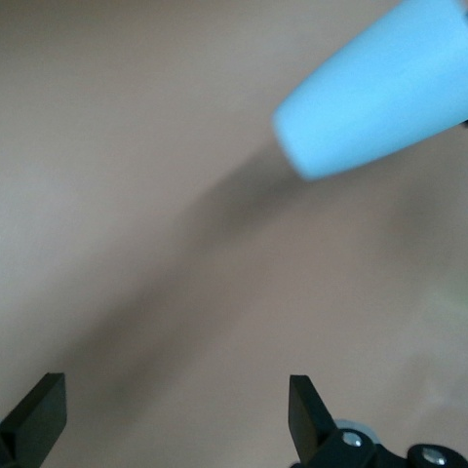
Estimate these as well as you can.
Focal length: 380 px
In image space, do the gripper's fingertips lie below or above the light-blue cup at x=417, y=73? below
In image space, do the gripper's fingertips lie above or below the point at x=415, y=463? above
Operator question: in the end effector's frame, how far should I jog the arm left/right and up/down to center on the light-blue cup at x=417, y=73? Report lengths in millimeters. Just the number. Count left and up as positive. [-131, 150]
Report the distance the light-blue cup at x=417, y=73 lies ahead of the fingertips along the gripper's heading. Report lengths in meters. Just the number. 0.059
